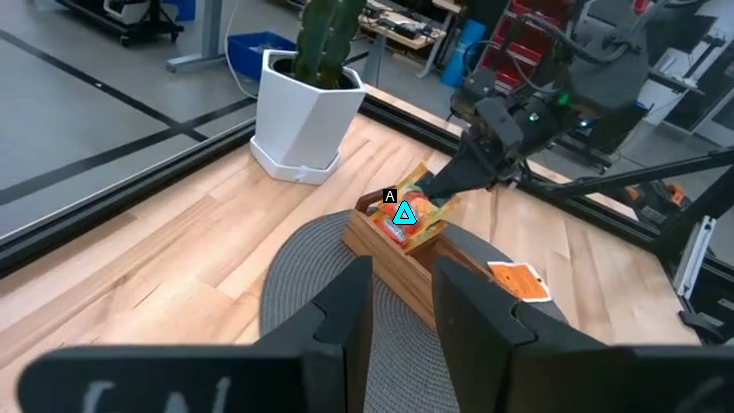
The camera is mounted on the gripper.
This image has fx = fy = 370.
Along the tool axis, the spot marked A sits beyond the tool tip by 0.29 metres.
